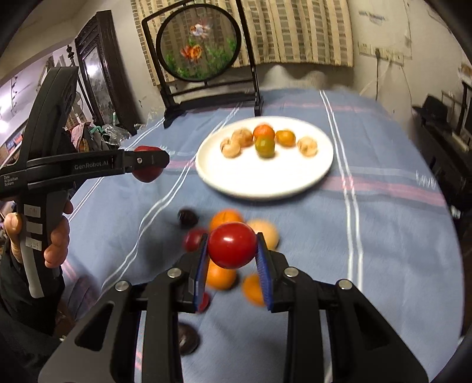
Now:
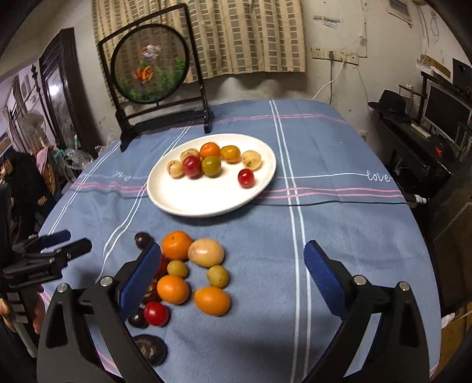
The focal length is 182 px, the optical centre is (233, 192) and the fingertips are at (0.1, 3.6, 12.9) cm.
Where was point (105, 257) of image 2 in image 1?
[141, 231]
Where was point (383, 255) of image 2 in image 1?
[427, 259]
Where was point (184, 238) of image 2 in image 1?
[236, 218]
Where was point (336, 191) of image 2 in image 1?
[389, 186]
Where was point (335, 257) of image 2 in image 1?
[386, 255]
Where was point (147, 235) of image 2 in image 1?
[193, 211]
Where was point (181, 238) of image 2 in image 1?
[233, 217]
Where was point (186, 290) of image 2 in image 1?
[233, 275]
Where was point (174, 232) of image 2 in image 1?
[225, 210]
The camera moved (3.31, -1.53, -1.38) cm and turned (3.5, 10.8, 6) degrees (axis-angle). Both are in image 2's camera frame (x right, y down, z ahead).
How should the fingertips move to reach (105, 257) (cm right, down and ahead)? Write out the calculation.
In image 1: (141, 231)
Lens distortion: too large to triangulate
Depth by eye ≈ 24.0 cm
Right of the camera ≈ -22.1 cm
Down from the camera ≈ 11.2 cm
From the fingertips = (right, down, depth) − fingertips = (-22.1, 11.2, 24.0) − (0.1, 3.6, 12.9) = (-22.2, 7.6, 11.1) cm
Between the fingers? no
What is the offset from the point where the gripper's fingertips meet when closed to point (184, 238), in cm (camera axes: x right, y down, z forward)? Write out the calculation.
In image 1: (236, 218)
Lens distortion: too large to triangulate
Depth by eye ≈ 23.4 cm
Right of the camera ≈ -6.6 cm
Down from the camera ≈ 6.2 cm
From the fingertips = (right, down, depth) − fingertips = (-6.6, 6.2, 23.4) − (0.1, 3.6, 12.9) = (-6.7, 2.6, 10.5) cm
Between the fingers? no
